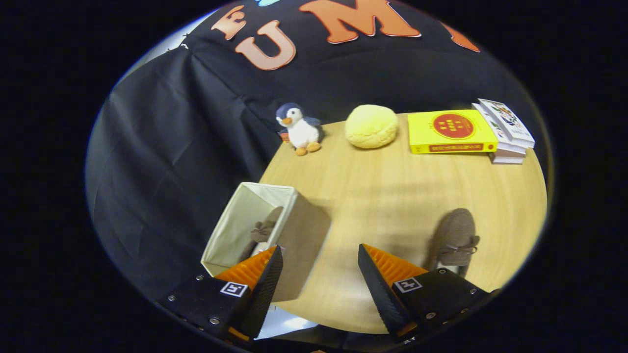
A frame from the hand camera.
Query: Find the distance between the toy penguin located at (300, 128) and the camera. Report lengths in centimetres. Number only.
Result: 54.7
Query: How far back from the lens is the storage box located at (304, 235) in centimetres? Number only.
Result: 29.6
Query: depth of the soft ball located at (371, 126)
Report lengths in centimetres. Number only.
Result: 39.6
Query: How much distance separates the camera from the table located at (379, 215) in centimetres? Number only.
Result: 33.9
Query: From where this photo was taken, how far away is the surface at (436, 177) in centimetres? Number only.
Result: 31.1
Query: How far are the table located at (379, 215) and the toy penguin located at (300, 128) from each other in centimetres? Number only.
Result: 42.8
